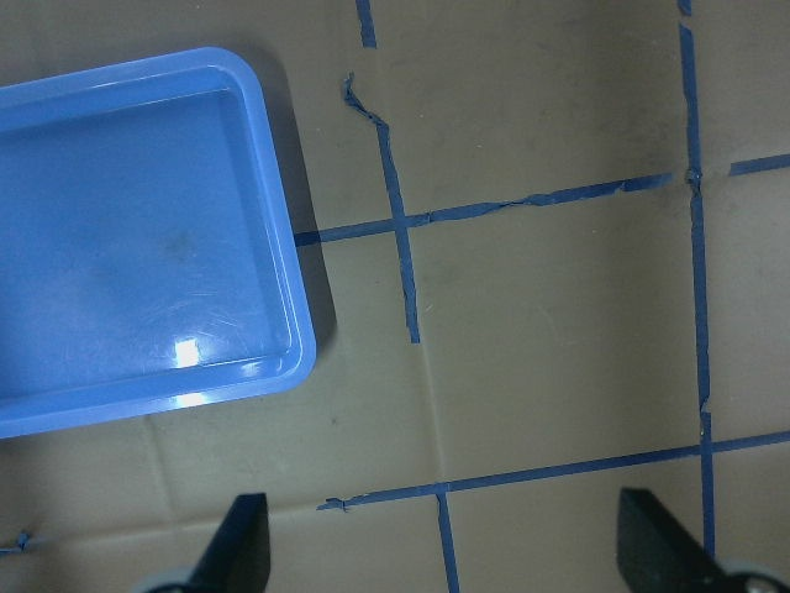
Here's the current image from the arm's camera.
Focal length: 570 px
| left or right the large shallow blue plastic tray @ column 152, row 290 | left |
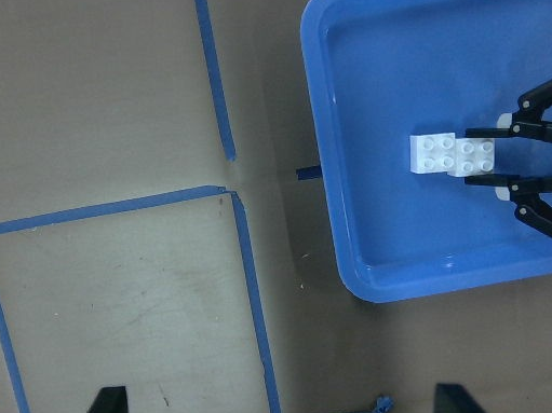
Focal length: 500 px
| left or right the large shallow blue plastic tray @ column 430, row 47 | right |
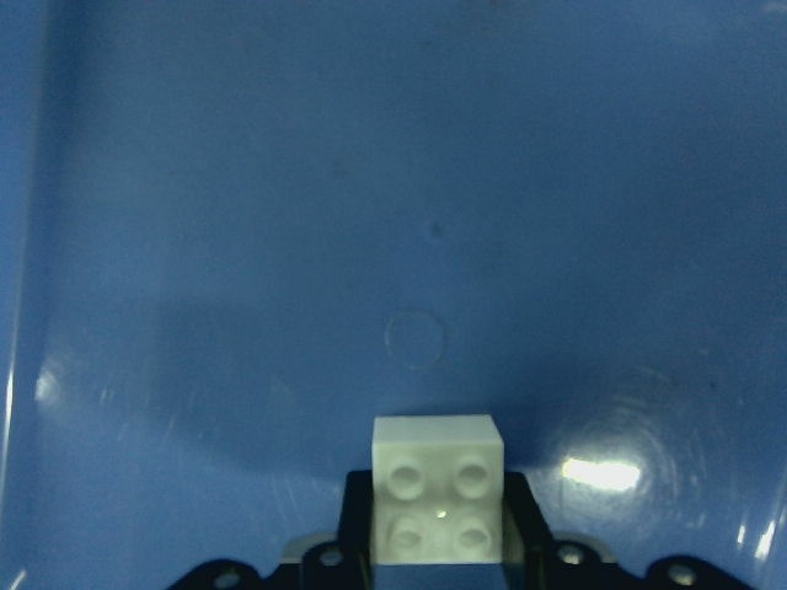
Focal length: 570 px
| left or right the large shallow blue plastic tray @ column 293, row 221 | left |
